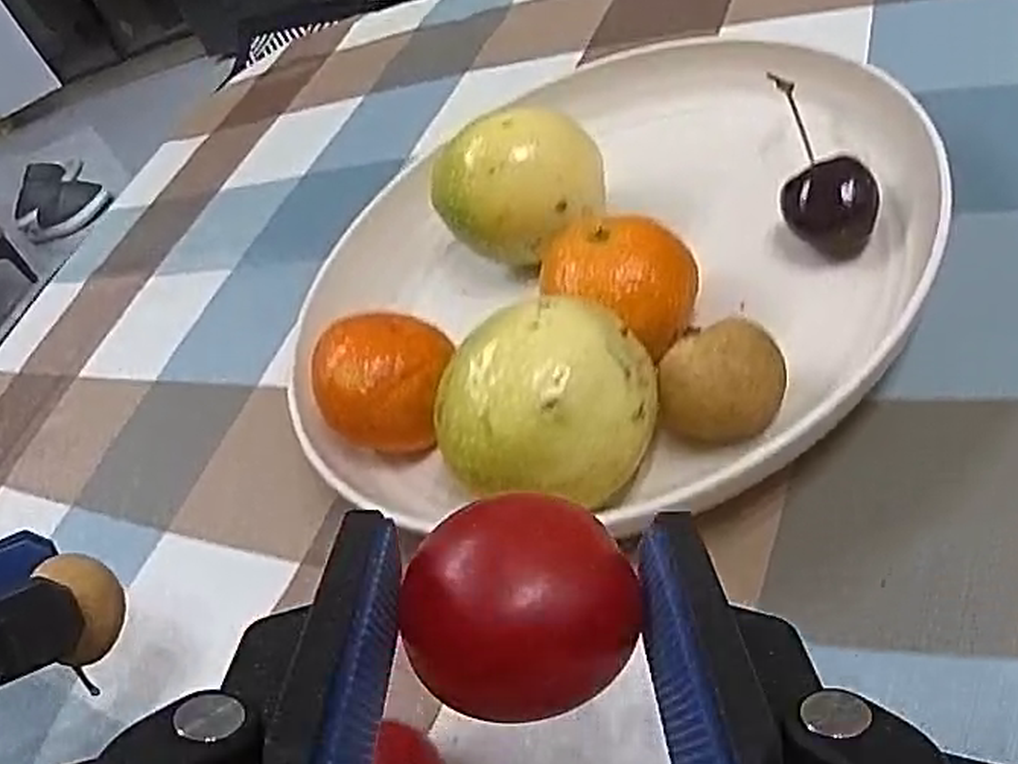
If the image were rotated 180 degrees, which side of the dark cherry at (831, 204) would the red tomato at (518, 609) be on, right or left? right
With x increasing to the right across the image, is the x-coordinate of the small brown fruit at (720, 376) greater than that of the red tomato at (518, 609)? yes
If two balls were rolled at equal speed straight from the camera, one to the small brown fruit at (720, 376) and one to the red tomato at (518, 609), which object would be hit later, the small brown fruit at (720, 376) or the red tomato at (518, 609)? the small brown fruit
In top-left-origin pixel coordinates, would checking whether the y of the small brown fruit at (720, 376) exceeds the y of the dark cherry at (831, 204) return true? yes
If the two objects were actually the same size, which would look bigger in the image, the red tomato at (518, 609) or the small brown fruit at (720, 376)? the red tomato
Turning the camera which way, left or right, would fail to move the small brown fruit at (720, 376) toward the centre of the frame? left
